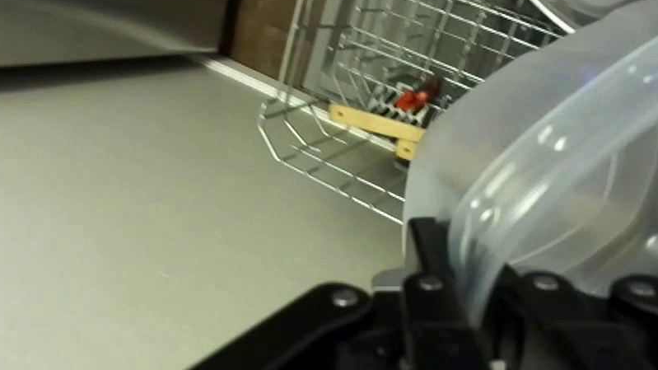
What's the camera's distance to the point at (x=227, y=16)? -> Approximately 1460 millimeters.
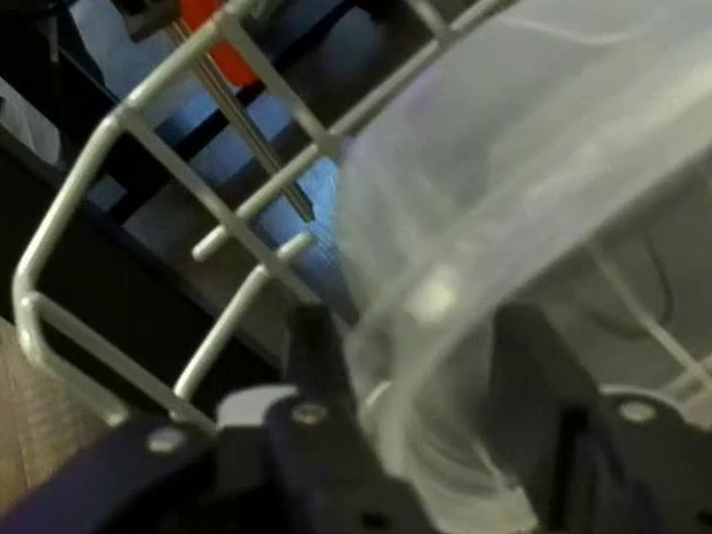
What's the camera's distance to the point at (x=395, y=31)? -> Approximately 1569 millimeters.
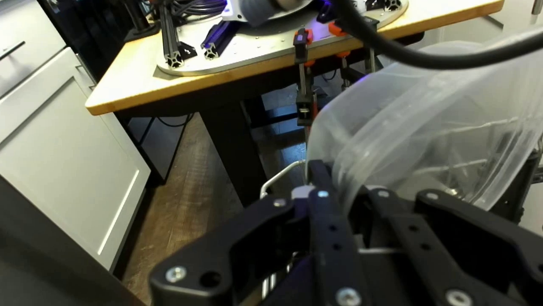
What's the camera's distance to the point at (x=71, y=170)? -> Approximately 1005 millimeters.
